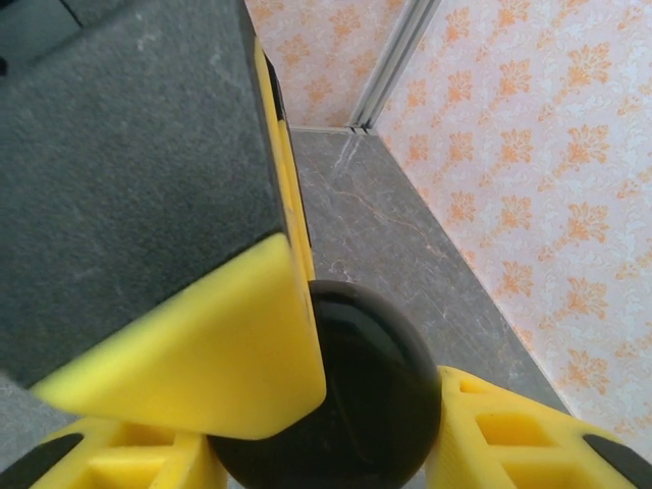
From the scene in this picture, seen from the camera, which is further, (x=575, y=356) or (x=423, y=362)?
(x=575, y=356)

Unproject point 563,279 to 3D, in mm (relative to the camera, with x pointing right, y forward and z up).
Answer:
(306, 518, -50)

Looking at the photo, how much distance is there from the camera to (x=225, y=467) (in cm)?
6.5

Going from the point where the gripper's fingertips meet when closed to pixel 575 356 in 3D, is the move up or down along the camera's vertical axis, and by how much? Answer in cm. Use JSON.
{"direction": "down", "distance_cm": 11.4}

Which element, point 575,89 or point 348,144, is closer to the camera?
point 575,89

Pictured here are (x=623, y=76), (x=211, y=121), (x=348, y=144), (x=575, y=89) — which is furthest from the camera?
(x=348, y=144)

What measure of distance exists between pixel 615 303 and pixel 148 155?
56.2 centimetres

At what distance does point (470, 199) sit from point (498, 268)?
0.118m

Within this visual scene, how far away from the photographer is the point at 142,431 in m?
0.068

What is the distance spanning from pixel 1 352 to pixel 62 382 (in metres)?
0.010

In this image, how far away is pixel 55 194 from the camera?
50 mm

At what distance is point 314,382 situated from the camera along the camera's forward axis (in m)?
0.067

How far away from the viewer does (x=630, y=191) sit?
450mm

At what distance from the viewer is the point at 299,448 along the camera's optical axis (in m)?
0.074

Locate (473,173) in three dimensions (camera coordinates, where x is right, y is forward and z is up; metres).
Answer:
(0.225, 0.623, 0.106)

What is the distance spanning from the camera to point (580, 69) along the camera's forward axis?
0.484 m

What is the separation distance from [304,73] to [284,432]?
69.8 centimetres

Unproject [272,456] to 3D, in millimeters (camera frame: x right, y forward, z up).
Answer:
(-11, 74, -41)

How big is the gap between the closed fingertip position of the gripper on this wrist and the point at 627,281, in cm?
50.3

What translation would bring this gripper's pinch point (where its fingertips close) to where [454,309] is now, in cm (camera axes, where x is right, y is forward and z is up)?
(16.9, 44.5, -5.7)

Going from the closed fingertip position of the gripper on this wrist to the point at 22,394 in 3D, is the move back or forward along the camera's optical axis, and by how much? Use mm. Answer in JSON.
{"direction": "forward", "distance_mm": 209}

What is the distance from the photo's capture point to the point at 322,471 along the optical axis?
0.074 meters

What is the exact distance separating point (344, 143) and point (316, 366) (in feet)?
2.193

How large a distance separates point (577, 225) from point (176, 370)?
0.556 meters

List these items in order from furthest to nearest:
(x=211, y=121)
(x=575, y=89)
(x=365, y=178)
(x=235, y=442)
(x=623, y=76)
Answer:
1. (x=365, y=178)
2. (x=575, y=89)
3. (x=623, y=76)
4. (x=235, y=442)
5. (x=211, y=121)

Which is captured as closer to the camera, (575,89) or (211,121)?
(211,121)

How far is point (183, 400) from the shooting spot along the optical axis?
6.2 centimetres
